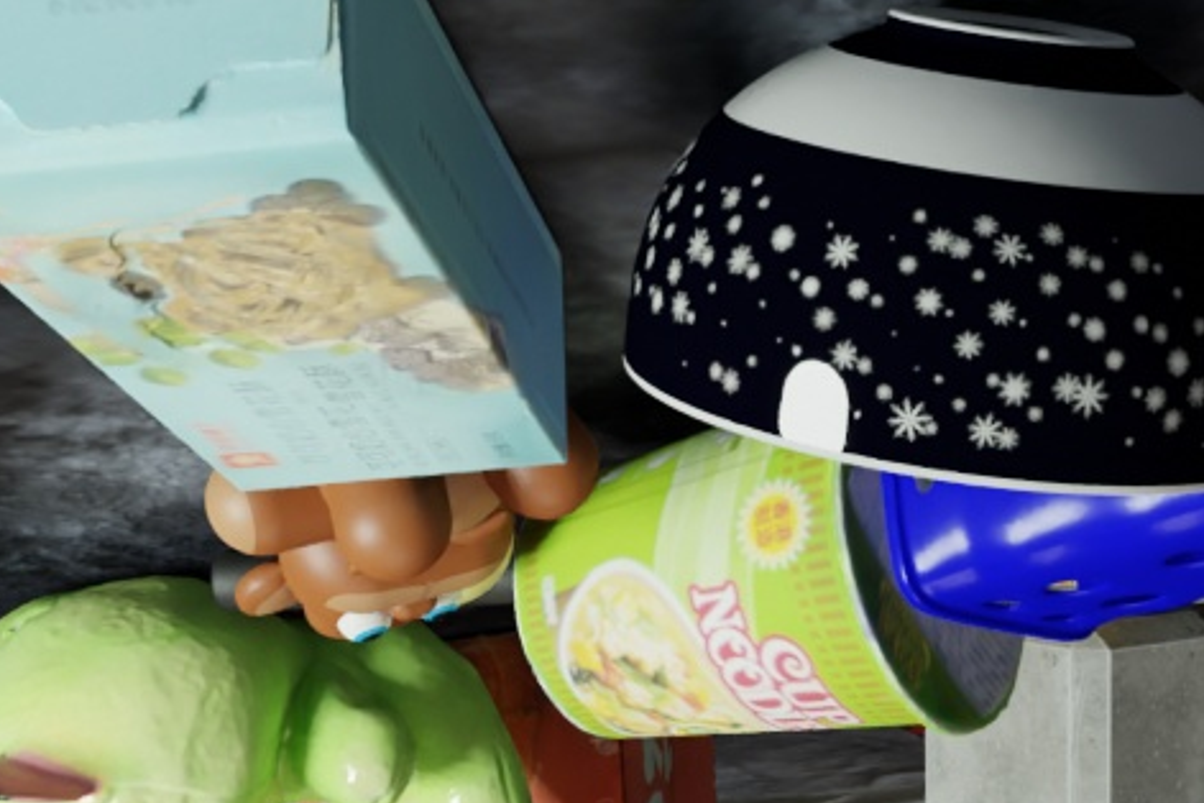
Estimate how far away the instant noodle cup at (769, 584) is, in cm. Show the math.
Edges: (525, 654), (1021, 644)
Real size ≈ 12.8 cm
Apparent size = √((1021 − 525)² + (654 − 644)²) = 496 px
Focal length ≈ 2350 px
Distance = focal length × real size / apparent size = 2350 × 12.8 / 496 = 60.6 cm
